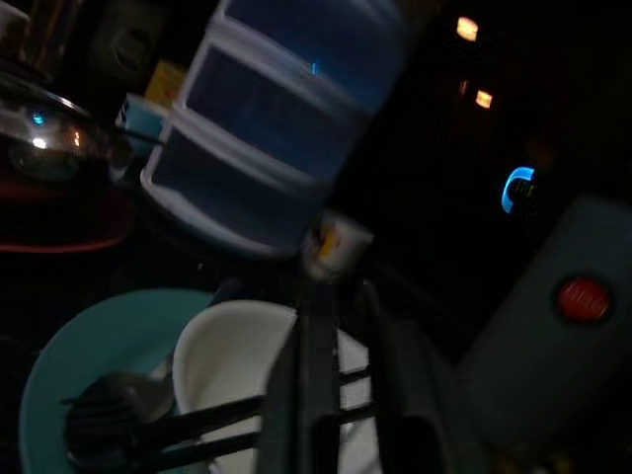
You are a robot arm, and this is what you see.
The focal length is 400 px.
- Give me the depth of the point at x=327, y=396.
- 6.9 centimeters, roughly.
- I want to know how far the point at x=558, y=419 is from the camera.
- It's about 33.5 centimeters away.
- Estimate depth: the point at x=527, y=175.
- 49.8 centimeters.
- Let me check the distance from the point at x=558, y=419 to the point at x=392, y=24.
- Around 41.7 centimeters.
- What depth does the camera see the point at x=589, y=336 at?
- Depth: 32.1 centimeters.
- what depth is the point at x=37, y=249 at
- About 24.7 centimeters.
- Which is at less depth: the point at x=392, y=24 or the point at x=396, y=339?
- That would be the point at x=396, y=339.
